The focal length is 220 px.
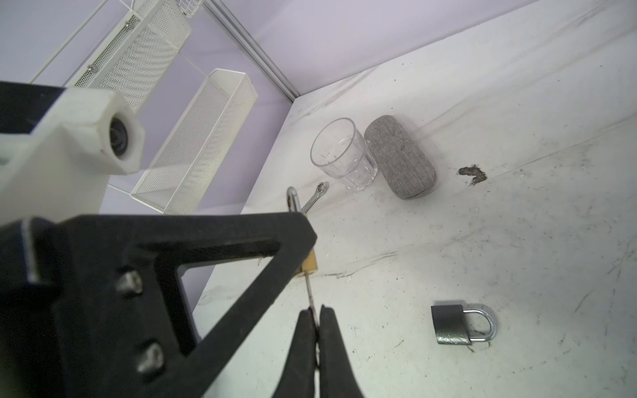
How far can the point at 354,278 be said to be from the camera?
0.313m

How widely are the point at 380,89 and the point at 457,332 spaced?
0.414 meters

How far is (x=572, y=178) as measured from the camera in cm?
21.4

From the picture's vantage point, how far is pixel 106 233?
66 millimetres

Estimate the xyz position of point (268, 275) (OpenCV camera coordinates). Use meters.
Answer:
(-0.017, 0.029, 0.083)

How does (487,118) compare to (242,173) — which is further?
(242,173)

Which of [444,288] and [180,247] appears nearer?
[180,247]

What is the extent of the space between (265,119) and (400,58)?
413mm

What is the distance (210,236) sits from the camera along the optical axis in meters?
0.082

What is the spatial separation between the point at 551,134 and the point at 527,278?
5.91 inches

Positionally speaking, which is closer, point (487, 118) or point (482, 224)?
point (482, 224)

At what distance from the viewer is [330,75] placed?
2.092 feet

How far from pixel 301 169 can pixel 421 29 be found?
1.179 ft

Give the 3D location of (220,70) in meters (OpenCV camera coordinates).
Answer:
(-0.217, -0.265, 0.516)

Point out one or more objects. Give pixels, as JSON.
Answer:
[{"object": "key", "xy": [309, 288]}]

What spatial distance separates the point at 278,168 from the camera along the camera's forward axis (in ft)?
1.947

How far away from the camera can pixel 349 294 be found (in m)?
0.307

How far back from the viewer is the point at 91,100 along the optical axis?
0.099m
